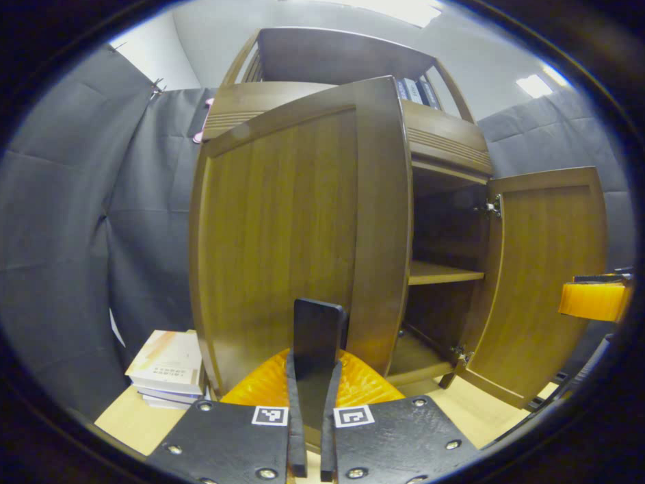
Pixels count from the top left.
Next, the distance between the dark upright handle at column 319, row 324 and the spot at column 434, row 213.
That's roughly 61.6 cm.
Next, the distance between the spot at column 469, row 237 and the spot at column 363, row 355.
That's roughly 46.5 cm.
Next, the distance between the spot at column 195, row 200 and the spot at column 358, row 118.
That's roughly 25.1 cm.
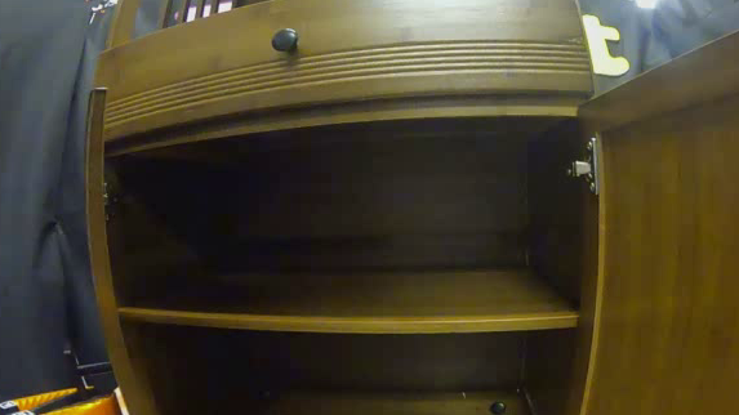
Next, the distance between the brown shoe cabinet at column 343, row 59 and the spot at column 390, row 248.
That's roughly 46.7 cm.
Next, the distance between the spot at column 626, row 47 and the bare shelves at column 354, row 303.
That's roughly 128.2 cm.
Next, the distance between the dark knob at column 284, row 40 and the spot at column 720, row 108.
That's roughly 35.5 cm.
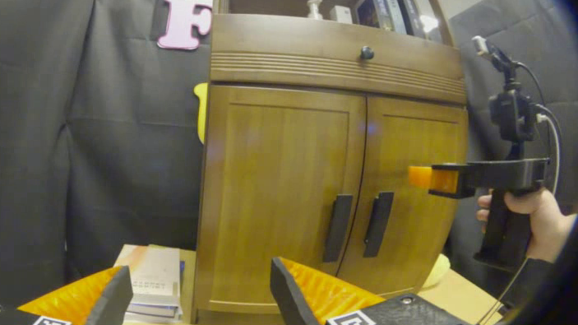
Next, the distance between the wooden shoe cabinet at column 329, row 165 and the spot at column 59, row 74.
That's roughly 99.3 cm.
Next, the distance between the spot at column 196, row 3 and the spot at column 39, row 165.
That's roughly 103.9 cm.
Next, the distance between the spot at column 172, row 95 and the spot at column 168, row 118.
That's roughly 11.1 cm.
